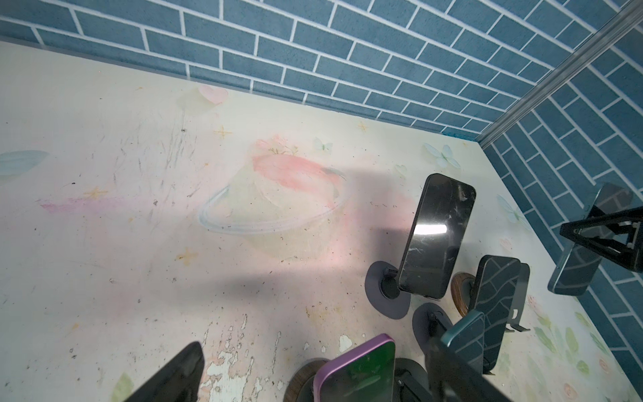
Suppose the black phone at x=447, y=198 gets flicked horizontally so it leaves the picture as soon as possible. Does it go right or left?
right
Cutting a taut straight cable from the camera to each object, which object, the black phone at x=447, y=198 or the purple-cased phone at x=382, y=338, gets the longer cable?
the black phone
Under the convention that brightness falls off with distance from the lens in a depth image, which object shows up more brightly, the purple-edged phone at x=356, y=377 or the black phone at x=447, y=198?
the purple-edged phone
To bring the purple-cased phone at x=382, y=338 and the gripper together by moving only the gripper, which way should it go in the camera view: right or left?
right
